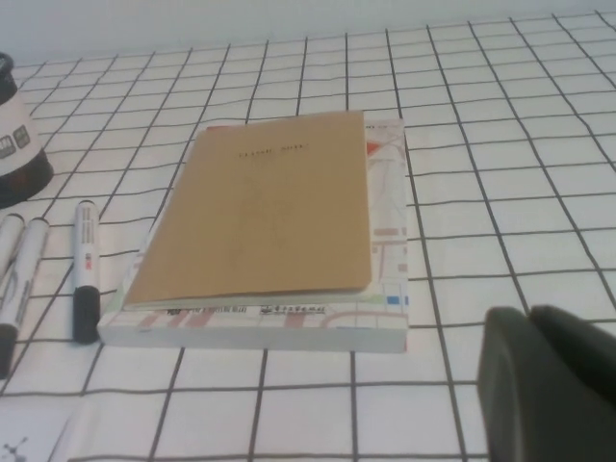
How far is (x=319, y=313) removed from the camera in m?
0.317

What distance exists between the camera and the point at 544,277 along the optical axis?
343mm

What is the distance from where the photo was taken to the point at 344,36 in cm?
70.7

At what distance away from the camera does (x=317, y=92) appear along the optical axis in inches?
23.05

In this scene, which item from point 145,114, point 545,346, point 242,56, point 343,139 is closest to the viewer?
point 545,346

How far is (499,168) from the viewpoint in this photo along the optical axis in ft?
1.439

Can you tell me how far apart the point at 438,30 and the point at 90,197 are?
17.49 inches

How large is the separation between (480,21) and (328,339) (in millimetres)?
524

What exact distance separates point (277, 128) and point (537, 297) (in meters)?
0.241

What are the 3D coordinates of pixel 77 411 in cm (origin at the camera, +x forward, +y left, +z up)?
(30.5, 11.6, -9.1)

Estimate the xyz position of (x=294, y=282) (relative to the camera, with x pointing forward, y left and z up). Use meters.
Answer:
(0.325, 0.004, -0.025)

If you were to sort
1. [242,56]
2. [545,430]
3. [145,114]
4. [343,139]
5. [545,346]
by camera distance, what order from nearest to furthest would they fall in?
[545,430] → [545,346] → [343,139] → [145,114] → [242,56]

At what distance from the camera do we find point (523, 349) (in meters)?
0.095

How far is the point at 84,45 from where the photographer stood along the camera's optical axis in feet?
2.446

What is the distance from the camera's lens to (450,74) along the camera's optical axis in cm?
58.1

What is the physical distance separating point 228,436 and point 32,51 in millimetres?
658

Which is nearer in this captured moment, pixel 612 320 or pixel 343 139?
pixel 612 320

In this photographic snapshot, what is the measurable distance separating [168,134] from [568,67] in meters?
0.386

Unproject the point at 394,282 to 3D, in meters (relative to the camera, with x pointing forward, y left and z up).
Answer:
(0.329, -0.053, -0.025)

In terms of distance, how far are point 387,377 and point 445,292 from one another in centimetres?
7.2

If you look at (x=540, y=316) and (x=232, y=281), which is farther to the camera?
(x=232, y=281)

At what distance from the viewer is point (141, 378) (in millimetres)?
318

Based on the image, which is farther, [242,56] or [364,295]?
[242,56]
